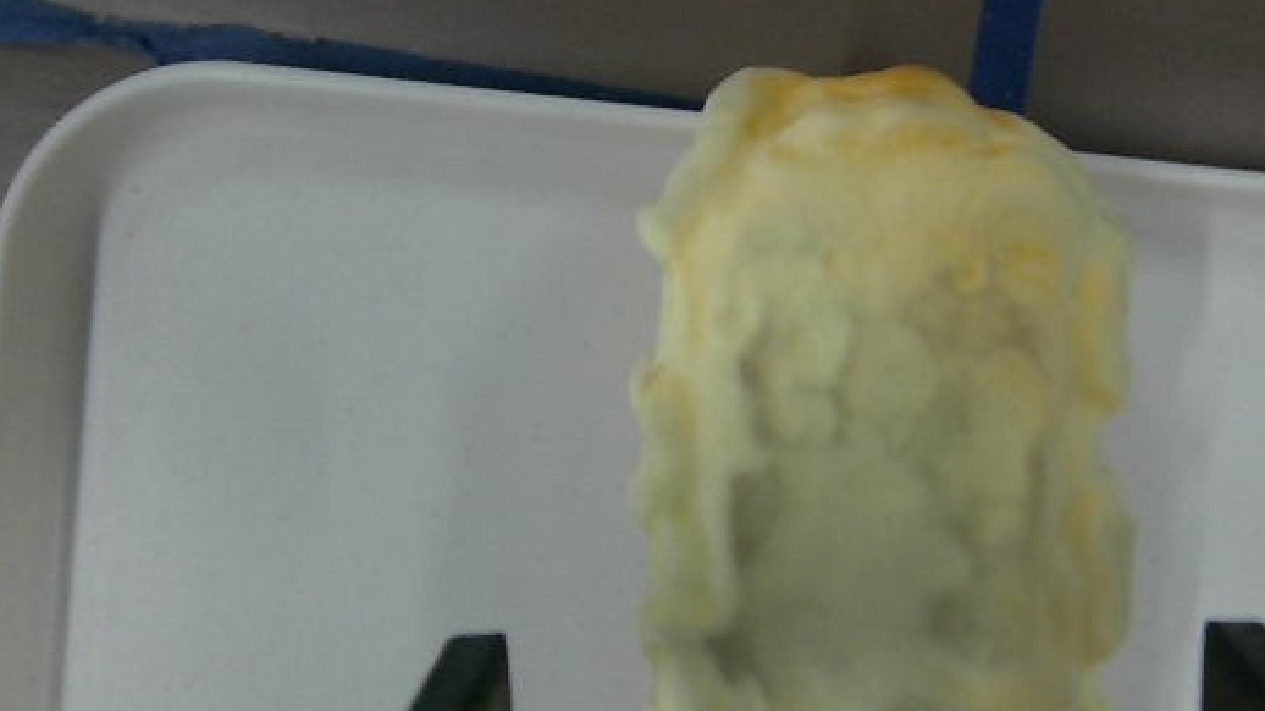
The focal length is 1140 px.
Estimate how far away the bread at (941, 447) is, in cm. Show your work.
Physical span ≈ 6.2 cm
Edge pixels: (643, 447), (1105, 447)
Span in the image = 1105 - 643 = 462 px
Depth = focal length · physical span / span in the image = 1140 · 6.2 / 462 = 15.3 cm
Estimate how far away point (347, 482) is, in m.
0.187
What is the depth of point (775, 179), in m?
0.148
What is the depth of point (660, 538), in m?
0.152
